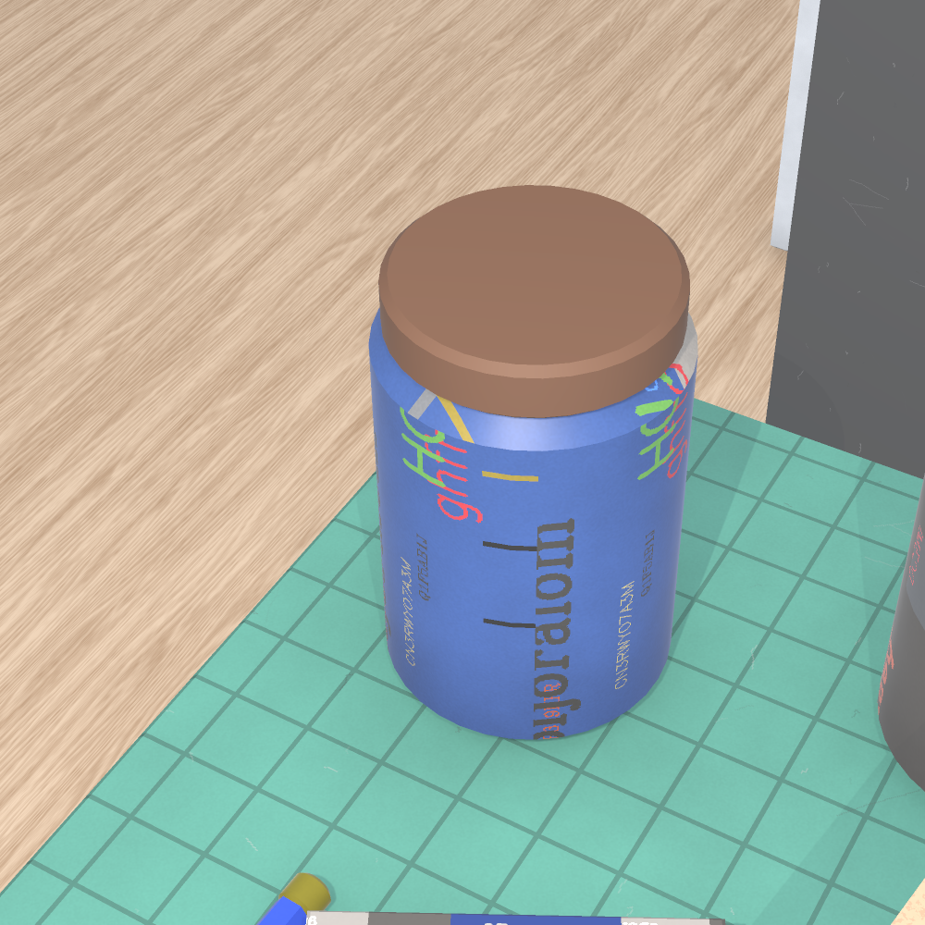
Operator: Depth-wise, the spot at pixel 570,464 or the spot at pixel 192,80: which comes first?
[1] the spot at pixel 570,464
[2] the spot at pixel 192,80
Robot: 1
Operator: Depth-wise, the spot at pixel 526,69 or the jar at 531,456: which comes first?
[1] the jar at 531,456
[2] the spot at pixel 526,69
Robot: 1
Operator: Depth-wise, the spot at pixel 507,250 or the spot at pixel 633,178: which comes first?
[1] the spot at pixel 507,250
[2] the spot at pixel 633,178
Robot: 1
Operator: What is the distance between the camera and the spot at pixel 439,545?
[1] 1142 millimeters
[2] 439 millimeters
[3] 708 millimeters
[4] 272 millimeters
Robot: 2
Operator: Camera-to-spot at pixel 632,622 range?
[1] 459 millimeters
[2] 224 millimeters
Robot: 1
